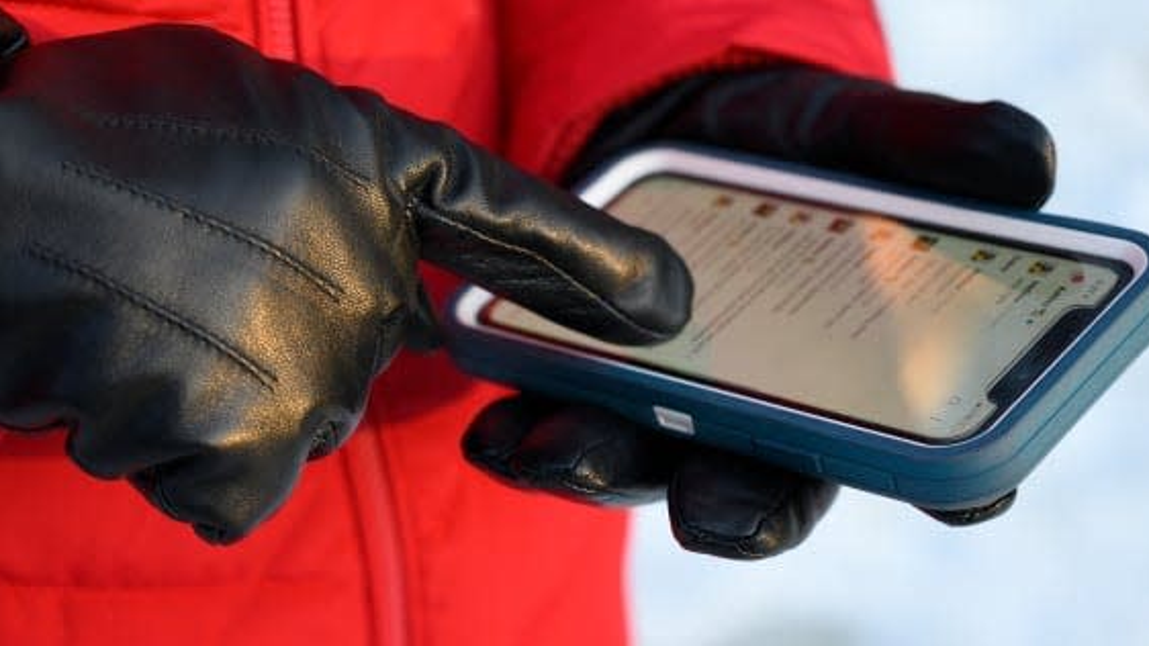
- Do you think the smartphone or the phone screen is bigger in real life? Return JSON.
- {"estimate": "smartphone"}
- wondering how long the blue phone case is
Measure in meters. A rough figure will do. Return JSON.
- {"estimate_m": 0.15}
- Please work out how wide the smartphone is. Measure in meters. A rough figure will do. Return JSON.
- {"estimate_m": 0.07}
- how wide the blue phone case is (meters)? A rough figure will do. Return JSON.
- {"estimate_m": 0.07}
